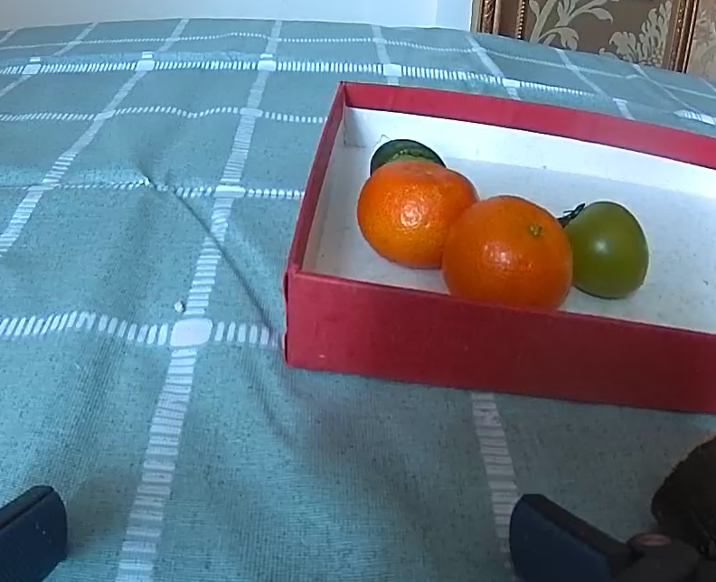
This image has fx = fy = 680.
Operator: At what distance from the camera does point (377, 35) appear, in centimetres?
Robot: around 57.0 centimetres
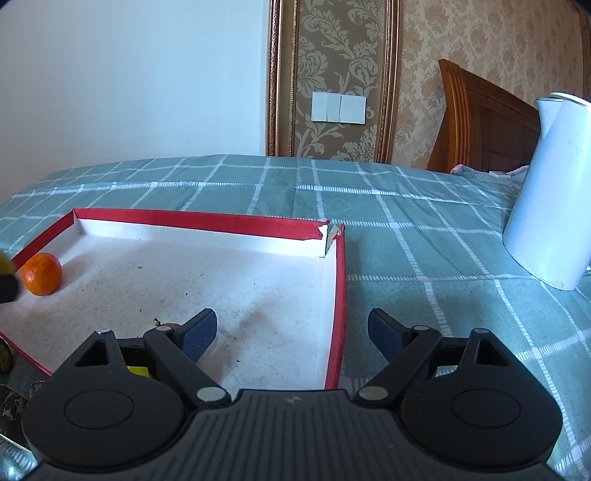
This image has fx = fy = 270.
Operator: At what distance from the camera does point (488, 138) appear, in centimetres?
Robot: around 83.5 centimetres
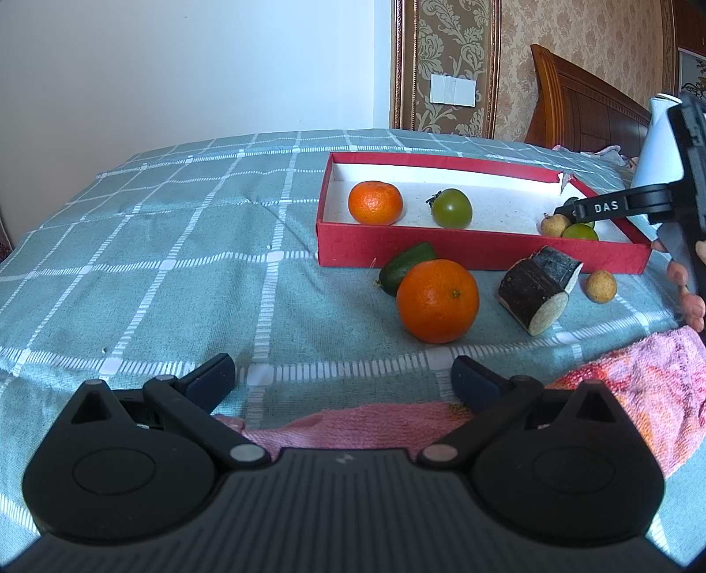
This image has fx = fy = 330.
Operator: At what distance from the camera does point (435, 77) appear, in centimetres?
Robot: around 78.2 centimetres
